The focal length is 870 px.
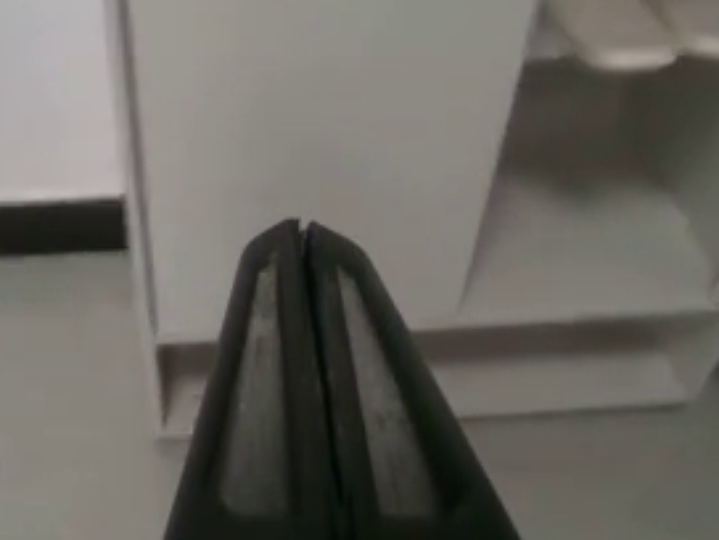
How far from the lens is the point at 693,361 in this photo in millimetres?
814

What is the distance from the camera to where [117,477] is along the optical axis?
2.365 feet

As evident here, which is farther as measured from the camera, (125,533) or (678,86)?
(678,86)

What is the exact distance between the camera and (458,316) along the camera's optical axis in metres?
0.710

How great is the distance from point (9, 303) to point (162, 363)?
0.254 m

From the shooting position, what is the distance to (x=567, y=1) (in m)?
0.646

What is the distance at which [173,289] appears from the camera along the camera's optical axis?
1.981 ft

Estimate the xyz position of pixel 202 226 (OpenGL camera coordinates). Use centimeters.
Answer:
(-10.6, 2.9, -57.1)

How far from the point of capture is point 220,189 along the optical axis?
0.554m

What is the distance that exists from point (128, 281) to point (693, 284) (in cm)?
52.3

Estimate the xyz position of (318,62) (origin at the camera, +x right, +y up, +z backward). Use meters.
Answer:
(-0.026, 0.120, -0.509)

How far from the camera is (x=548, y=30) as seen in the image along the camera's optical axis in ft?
2.098

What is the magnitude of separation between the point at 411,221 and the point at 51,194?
421 millimetres

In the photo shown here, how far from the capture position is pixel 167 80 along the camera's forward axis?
0.489m

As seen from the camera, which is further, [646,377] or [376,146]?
[646,377]

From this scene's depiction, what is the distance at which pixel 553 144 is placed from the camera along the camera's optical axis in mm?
890

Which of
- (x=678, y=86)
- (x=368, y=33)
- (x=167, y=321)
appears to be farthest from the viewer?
(x=678, y=86)

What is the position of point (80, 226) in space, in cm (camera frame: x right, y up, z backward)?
(-29.1, 4.6, -87.6)

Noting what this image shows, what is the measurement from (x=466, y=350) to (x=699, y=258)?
0.213m

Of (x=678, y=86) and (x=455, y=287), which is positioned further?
(x=678, y=86)

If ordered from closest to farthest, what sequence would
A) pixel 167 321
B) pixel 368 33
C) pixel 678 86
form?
1. pixel 368 33
2. pixel 167 321
3. pixel 678 86

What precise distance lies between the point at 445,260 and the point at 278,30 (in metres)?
0.235

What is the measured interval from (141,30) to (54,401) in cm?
42.6
